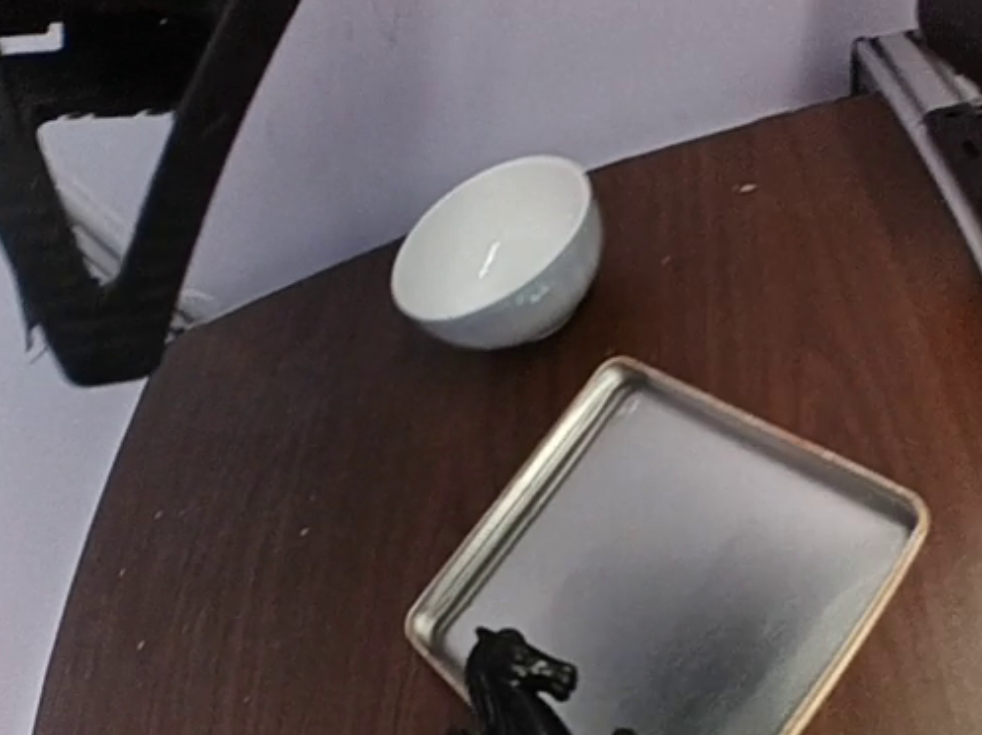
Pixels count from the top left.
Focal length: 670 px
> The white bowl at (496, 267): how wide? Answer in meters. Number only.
0.117
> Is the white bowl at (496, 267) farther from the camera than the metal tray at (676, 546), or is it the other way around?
white bowl
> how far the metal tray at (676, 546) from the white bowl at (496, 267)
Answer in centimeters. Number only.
19.7
